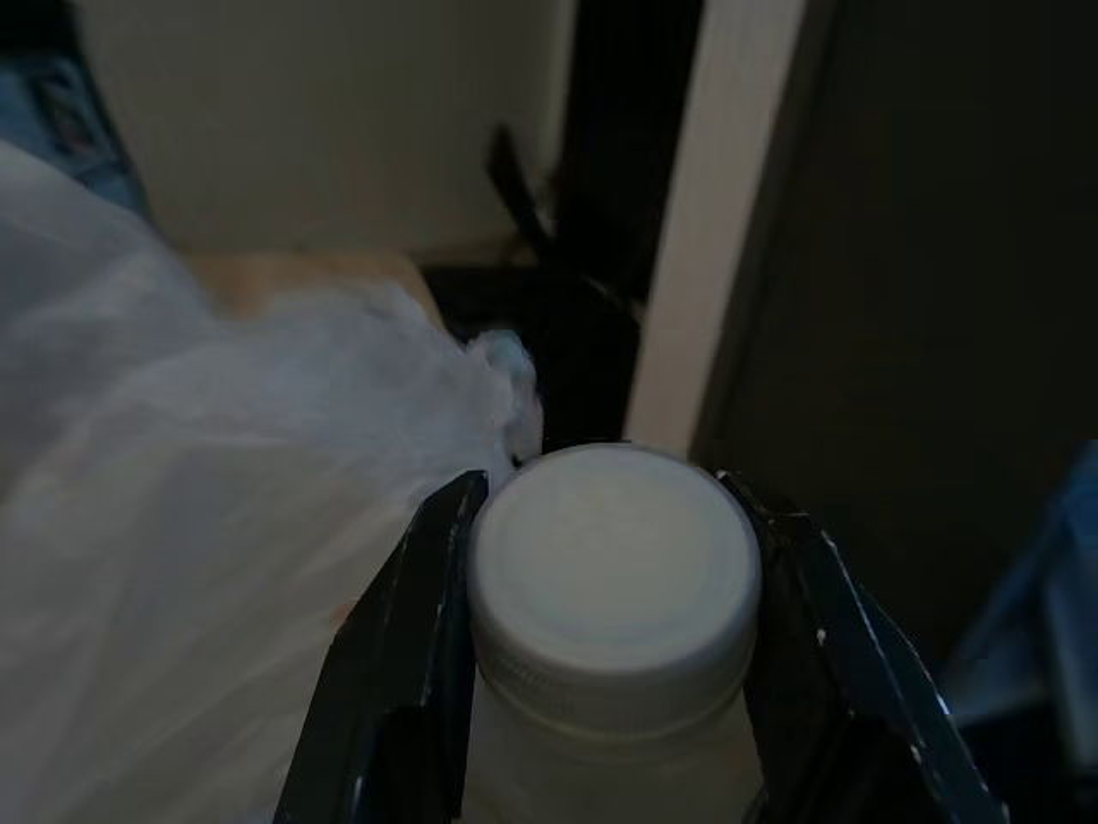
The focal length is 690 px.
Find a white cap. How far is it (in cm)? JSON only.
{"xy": [615, 575], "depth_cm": 8.0}
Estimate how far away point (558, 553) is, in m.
0.083
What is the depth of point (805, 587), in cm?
7.6
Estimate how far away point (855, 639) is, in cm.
7.0
